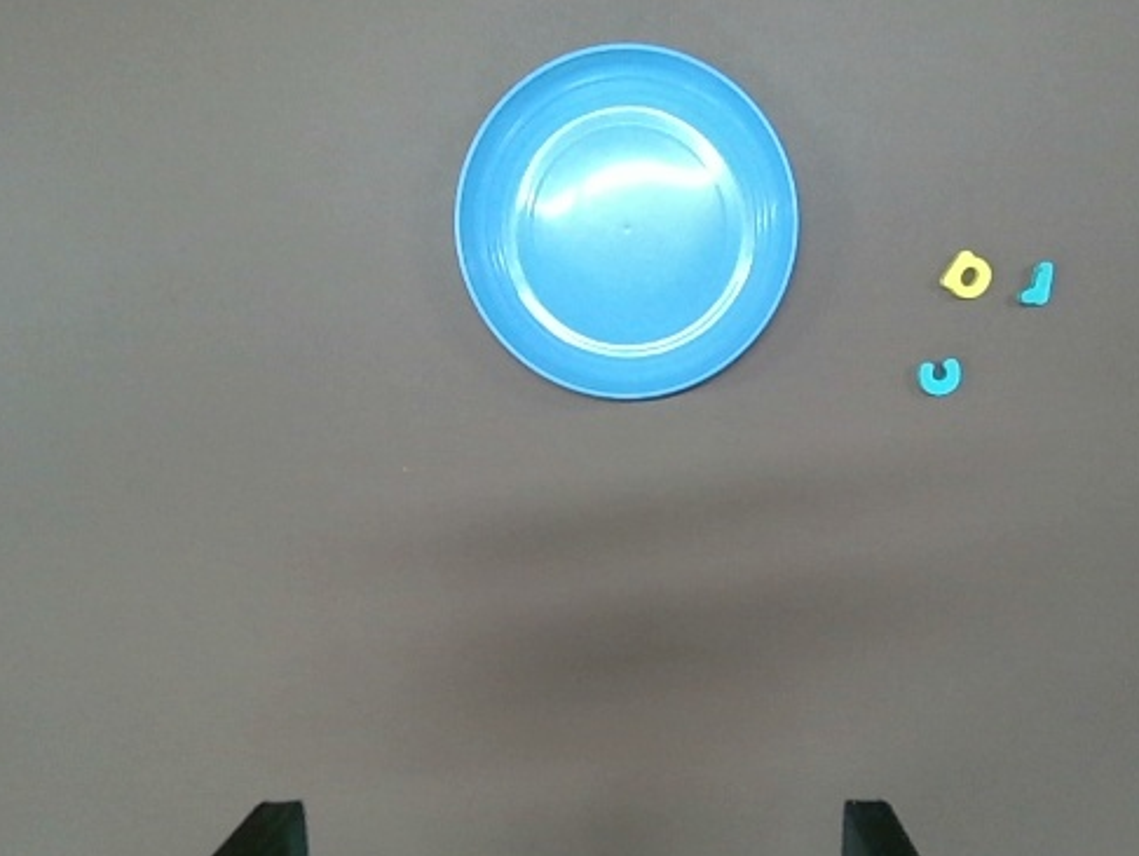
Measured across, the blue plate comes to 7.8 inches.
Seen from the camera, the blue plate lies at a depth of 21.1 inches.
